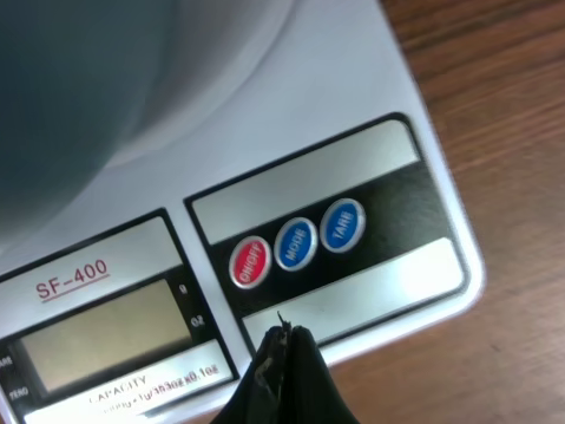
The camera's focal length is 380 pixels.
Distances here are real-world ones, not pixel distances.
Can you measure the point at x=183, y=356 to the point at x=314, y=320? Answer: About 4.1 centimetres, straight-line.
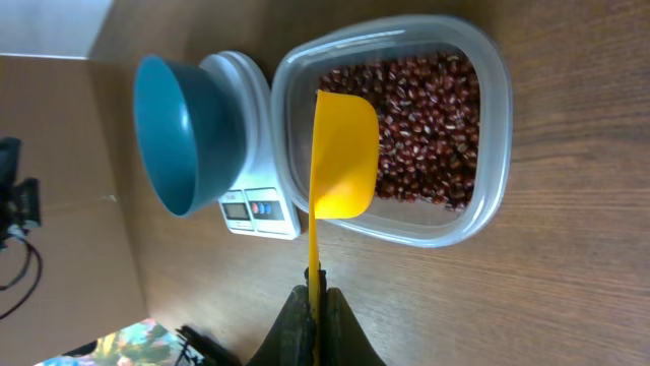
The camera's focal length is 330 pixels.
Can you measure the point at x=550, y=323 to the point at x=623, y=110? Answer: About 13.3 centimetres, straight-line.
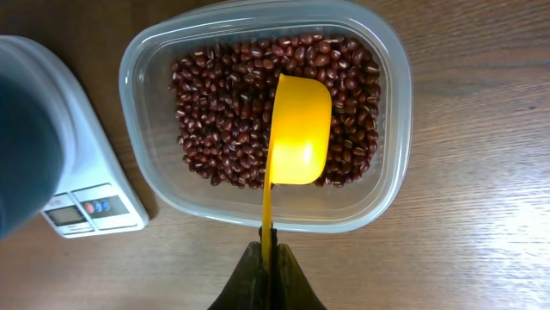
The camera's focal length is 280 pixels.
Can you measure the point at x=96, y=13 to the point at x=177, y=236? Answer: About 22.9 centimetres, straight-line.
